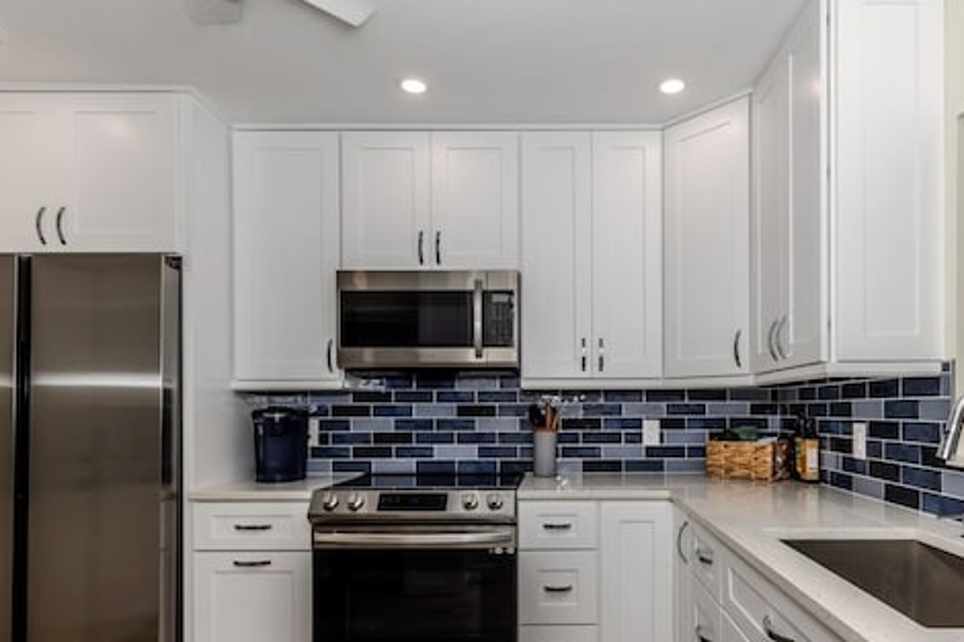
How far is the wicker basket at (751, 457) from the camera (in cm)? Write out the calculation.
Opposite edges: (705, 458), (786, 458)
Physical span ≈ 33.8 cm
Span in pixels = 786 - 705 = 81 px
Focal length ≈ 670 px
Distance = focal length × physical span / span in pixels = 670 × 33.8 / 81 = 279.6 cm
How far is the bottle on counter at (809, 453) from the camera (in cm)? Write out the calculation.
Opposite edges: (807, 415), (806, 483)
Physical span ≈ 27.0 cm
Span in pixels = √((807 - 806)² + (483 - 415)²) = 68 px
Distance = focal length × physical span / span in pixels = 670 × 27.0 / 68 = 266.0 cm
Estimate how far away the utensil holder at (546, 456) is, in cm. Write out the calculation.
Opposite edges: (545, 428), (545, 477)
Physical span ≈ 21.2 cm
Span in pixels = 477 - 428 = 49 px
Distance = focal length × physical span / span in pixels = 670 × 21.2 / 49 = 289.9 cm
